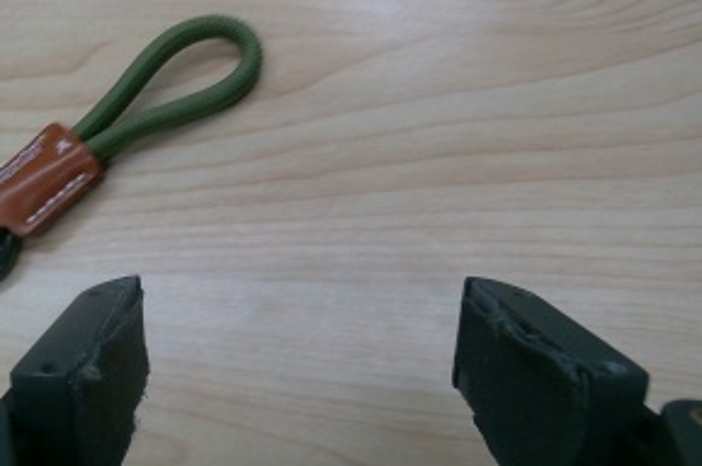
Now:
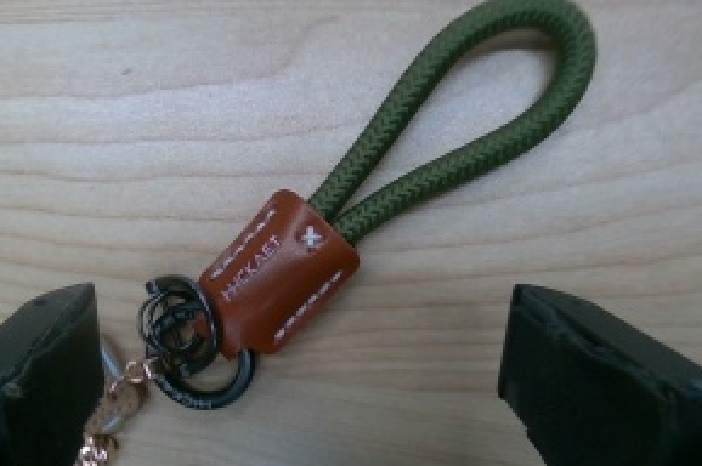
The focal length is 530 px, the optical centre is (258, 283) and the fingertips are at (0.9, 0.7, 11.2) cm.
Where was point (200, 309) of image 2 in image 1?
out of view
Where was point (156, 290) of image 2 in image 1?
out of view
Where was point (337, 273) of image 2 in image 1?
[81, 174]
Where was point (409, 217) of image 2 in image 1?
[146, 152]
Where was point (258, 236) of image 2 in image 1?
[30, 152]
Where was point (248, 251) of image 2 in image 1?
[20, 161]
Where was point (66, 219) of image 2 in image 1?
out of view
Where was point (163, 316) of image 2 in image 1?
out of view
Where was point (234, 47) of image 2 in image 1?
[46, 57]
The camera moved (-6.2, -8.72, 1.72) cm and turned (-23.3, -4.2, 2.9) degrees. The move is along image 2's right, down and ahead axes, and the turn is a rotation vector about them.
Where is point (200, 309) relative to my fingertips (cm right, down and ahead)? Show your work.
In image 1: out of view, so can't triangulate
Depth by eye: about 12.2 cm
Right of the camera = (x - centre x) * depth / focal length = (200 - 258) * 12.2 / 530 = -1.3 cm
Down from the camera = (y - centre y) * depth / focal length = (309 - 283) * 12.2 / 530 = 0.6 cm
From the fingertips = (right, down, depth) - fingertips = (-1.3, 0.6, 12.2) - (0.9, 0.7, 11.2) = (-2.2, -0.1, 1.0) cm
Between the fingers? maybe
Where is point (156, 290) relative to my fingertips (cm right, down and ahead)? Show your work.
In image 1: out of view, so can't triangulate
Depth by eye: about 12.7 cm
Right of the camera = (x - centre x) * depth / focal length = (156 - 258) * 12.7 / 530 = -2.4 cm
Down from the camera = (y - centre y) * depth / focal length = (290 - 283) * 12.7 / 530 = 0.2 cm
From the fingertips = (right, down, depth) - fingertips = (-2.4, 0.2, 12.7) - (0.9, 0.7, 11.2) = (-3.3, -0.5, 1.5) cm
Between the fingers? no
